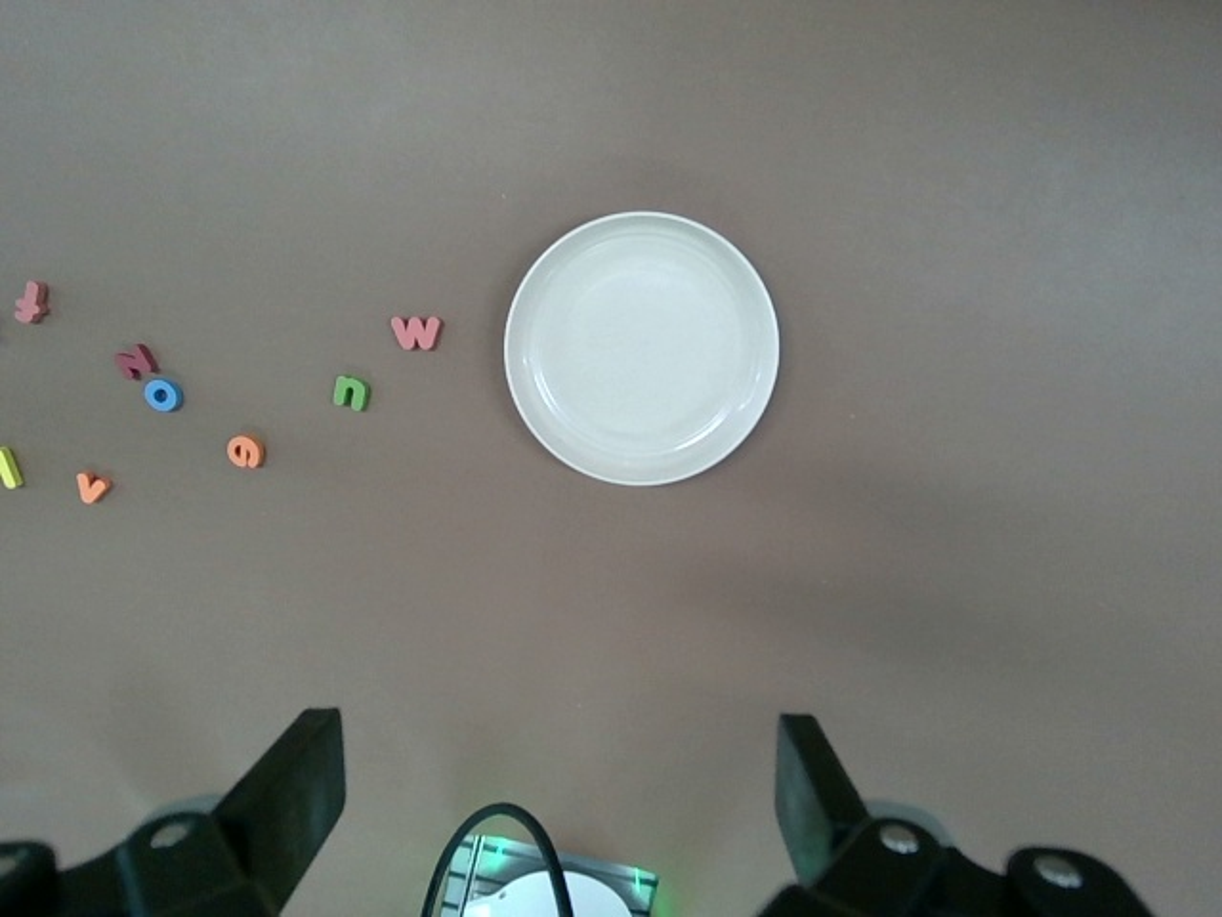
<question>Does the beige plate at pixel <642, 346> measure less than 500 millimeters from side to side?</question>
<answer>yes</answer>
